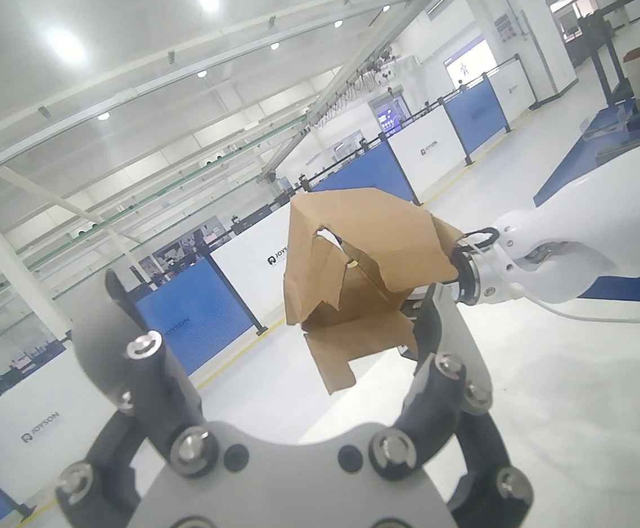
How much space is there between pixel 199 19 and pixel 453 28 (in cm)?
454.2

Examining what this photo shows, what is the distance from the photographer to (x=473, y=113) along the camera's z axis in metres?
4.353

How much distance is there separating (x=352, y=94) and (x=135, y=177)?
4678mm

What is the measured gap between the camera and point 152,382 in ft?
0.226

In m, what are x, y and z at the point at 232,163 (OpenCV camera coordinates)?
(-1.855, -2.144, 5.626)

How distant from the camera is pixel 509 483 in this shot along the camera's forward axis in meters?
0.065

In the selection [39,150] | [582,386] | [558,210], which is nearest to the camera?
[558,210]

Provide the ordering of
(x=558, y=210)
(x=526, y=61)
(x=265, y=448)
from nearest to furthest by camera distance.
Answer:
1. (x=265, y=448)
2. (x=558, y=210)
3. (x=526, y=61)

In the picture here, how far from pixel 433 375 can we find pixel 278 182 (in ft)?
20.509

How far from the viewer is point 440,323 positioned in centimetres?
10.0

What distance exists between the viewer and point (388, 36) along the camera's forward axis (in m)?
5.234

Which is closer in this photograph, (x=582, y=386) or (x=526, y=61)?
(x=582, y=386)

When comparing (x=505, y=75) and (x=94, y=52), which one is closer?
(x=94, y=52)

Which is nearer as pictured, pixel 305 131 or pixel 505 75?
pixel 505 75

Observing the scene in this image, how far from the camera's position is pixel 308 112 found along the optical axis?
5895 millimetres

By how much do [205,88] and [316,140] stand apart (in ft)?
7.580

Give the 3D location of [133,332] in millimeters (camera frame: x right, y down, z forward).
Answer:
(-59, 21, 78)

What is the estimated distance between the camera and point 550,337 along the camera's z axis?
0.453 m

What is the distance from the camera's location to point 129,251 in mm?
4592

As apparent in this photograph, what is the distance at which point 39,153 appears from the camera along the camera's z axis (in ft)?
11.718

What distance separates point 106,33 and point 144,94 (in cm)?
89.2

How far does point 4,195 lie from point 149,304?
3574 mm

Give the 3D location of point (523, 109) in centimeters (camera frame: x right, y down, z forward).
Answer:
(352.5, -267.8, 478.3)
